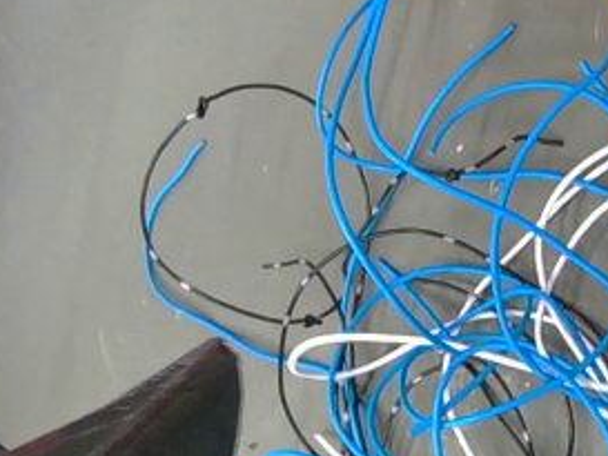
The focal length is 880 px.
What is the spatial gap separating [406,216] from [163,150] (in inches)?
4.83

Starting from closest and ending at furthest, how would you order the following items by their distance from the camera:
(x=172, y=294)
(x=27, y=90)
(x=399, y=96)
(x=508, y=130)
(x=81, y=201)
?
(x=508, y=130) → (x=399, y=96) → (x=172, y=294) → (x=81, y=201) → (x=27, y=90)

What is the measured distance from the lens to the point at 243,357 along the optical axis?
32.7cm

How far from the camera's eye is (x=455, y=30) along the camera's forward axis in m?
0.26

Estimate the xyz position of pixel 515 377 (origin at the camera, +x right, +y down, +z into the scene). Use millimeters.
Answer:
(62, 44, 248)

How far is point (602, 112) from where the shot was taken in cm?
23.0

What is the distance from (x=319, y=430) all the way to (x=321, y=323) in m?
0.04

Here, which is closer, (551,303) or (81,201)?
(551,303)

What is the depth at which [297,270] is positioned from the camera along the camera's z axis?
308 mm

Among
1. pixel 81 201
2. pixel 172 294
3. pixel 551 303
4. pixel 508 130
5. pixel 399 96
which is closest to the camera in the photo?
pixel 551 303

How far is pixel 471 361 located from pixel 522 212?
4.8 cm

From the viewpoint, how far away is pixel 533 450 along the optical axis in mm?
243

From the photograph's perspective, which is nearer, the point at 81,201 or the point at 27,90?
the point at 81,201

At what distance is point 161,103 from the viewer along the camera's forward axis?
358 millimetres

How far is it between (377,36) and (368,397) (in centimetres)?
11.4

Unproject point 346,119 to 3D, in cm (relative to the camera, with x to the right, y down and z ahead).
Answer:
(1.5, -3.6, 29.3)

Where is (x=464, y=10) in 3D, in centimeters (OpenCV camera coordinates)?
(4.9, -6.6, 26.1)

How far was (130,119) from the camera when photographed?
0.37 m

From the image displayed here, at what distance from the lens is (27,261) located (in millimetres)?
424

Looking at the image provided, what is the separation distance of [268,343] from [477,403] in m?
0.09

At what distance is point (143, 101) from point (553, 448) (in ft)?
0.71

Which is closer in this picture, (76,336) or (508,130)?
(508,130)

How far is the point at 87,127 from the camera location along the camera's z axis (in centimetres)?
39.2
